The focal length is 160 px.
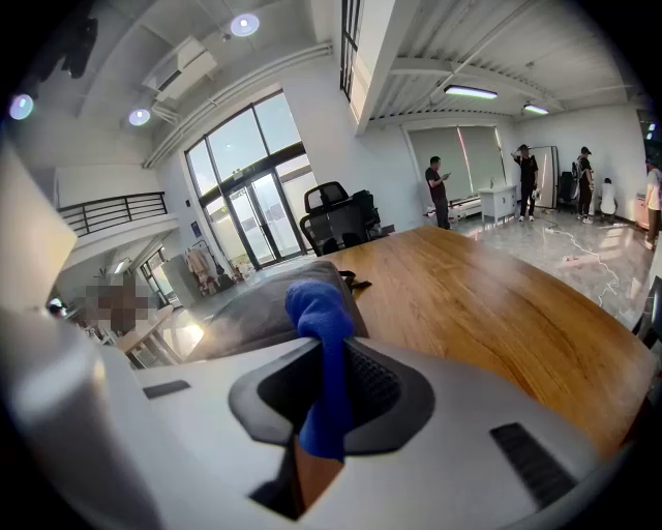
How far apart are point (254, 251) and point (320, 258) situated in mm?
4111

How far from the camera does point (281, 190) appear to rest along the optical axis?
148.13 inches

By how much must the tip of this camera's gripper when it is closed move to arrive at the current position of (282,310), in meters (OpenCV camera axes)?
(-0.061, 0.017, 0.100)

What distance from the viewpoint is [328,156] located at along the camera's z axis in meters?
3.20

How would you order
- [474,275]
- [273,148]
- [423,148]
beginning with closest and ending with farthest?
[474,275] → [423,148] → [273,148]

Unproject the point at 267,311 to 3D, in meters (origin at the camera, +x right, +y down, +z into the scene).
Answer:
(-0.094, 0.075, 0.214)

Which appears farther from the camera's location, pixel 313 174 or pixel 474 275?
pixel 313 174

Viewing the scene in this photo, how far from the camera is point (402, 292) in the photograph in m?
0.38

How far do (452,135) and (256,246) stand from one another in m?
6.11

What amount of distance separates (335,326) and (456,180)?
4.75m

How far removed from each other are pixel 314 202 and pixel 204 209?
4.79 meters

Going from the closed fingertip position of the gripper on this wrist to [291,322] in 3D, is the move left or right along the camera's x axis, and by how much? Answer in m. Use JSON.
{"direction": "left", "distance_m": 0.044}

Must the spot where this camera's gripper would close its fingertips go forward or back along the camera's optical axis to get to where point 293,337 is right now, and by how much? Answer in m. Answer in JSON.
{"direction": "forward", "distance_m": 0.064}

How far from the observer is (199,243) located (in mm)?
3940

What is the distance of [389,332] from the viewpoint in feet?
0.93

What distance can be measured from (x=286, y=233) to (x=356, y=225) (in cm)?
329.3

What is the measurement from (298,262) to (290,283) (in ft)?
12.15

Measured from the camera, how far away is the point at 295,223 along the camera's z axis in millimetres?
4039

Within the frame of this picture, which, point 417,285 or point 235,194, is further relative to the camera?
point 235,194

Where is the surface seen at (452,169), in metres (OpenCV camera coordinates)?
(2.981, -2.242, 2.966)

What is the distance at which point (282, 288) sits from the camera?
0.861 feet

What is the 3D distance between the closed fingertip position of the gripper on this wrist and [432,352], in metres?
0.22

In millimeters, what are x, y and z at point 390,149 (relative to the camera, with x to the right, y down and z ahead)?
(1329, -2500, 2987)

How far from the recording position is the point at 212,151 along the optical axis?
3.37 meters

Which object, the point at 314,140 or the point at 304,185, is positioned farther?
the point at 304,185

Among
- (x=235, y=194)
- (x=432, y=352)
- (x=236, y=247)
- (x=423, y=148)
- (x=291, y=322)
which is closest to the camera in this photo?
(x=291, y=322)

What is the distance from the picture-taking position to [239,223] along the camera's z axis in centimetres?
408.4
